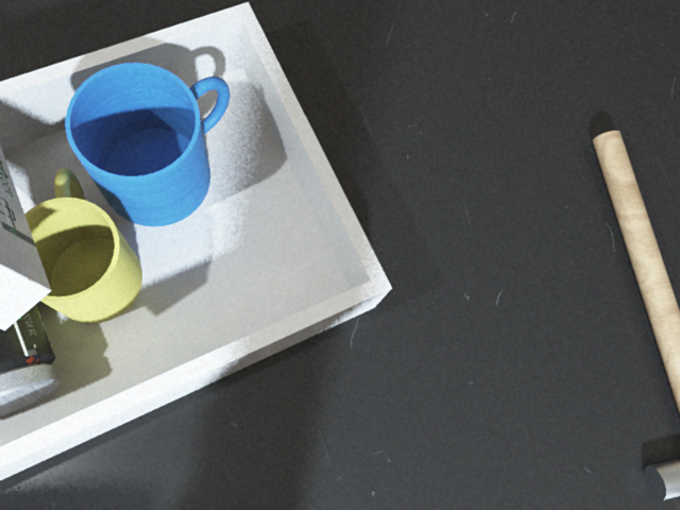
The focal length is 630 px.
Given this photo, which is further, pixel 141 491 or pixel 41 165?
pixel 41 165

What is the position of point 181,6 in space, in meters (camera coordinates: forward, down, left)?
(0.583, -0.231, 0.148)

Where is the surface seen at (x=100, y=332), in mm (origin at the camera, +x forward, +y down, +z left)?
(492, 61, 189)

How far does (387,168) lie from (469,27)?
0.581 feet

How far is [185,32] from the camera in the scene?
492mm

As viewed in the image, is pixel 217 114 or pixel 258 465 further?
pixel 217 114

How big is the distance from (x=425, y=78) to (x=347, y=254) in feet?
0.697

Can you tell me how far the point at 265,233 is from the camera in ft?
1.741

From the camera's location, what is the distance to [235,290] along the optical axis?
1.687 ft

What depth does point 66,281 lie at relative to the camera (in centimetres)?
49.6

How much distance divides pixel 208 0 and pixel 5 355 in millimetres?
367

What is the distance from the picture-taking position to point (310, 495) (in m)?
0.481

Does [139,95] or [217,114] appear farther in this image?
[217,114]

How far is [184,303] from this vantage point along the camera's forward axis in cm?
50.6

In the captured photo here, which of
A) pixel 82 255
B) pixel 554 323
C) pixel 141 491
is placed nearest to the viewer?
pixel 141 491

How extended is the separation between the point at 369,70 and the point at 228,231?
0.673 feet

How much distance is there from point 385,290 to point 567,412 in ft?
0.663

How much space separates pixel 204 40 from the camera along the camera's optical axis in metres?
0.508

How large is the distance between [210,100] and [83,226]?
162mm

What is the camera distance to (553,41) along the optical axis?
0.624 meters

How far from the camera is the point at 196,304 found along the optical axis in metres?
0.507

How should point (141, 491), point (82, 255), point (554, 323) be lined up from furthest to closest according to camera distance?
1. point (554, 323)
2. point (82, 255)
3. point (141, 491)

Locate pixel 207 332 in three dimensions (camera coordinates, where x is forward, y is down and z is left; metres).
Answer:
(0.502, 0.062, 0.106)
